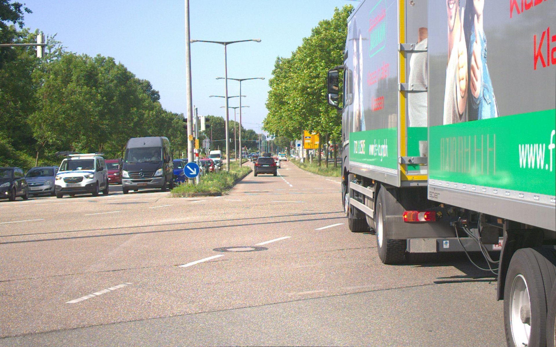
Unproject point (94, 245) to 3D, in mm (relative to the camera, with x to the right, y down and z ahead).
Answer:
(-3016, 1248, 16474)

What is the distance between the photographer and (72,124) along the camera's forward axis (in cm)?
7344

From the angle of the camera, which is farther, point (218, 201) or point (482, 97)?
point (218, 201)

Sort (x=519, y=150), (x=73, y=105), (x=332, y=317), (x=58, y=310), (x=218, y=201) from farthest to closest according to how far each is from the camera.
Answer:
(x=73, y=105) > (x=218, y=201) > (x=58, y=310) > (x=332, y=317) > (x=519, y=150)

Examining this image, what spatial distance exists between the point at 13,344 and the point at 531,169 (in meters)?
4.57

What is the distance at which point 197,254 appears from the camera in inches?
581

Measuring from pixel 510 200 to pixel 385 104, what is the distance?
20.8 ft

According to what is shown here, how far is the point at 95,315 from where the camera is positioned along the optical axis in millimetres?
9637

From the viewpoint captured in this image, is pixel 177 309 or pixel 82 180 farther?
pixel 82 180

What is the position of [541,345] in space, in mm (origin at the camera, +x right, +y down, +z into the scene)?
(1687, 1111, 6302)

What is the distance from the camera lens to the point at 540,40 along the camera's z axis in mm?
5810

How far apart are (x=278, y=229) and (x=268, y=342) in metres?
10.9

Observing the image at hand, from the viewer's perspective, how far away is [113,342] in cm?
818

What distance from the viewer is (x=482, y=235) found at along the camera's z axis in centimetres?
1075

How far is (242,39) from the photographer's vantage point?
72.6 meters

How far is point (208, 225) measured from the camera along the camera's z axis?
20.2m

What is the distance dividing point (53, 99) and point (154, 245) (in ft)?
191

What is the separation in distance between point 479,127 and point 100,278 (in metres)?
6.40

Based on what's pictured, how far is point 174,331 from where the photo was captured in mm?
8714

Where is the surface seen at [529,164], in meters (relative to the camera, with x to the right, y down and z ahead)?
(1.55, -0.03, 6.08)

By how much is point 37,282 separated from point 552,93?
809cm

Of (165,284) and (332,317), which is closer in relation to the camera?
(332,317)

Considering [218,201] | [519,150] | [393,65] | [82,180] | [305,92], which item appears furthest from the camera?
[305,92]
